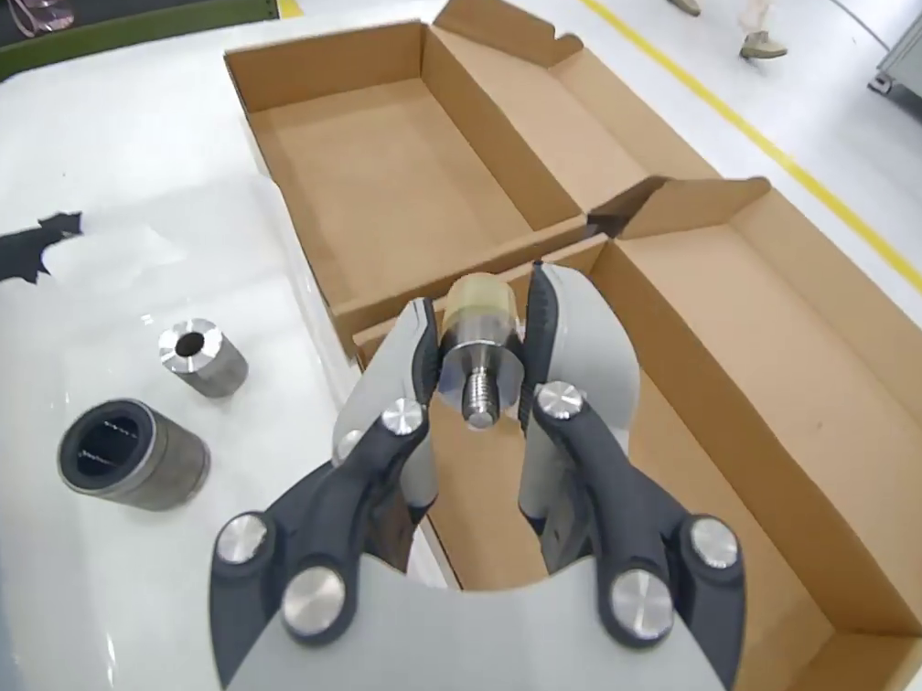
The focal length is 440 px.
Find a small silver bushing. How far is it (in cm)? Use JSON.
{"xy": [200, 358], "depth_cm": 27.2}
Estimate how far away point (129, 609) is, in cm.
24.0
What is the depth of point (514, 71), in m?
0.51
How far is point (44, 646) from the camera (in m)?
0.22
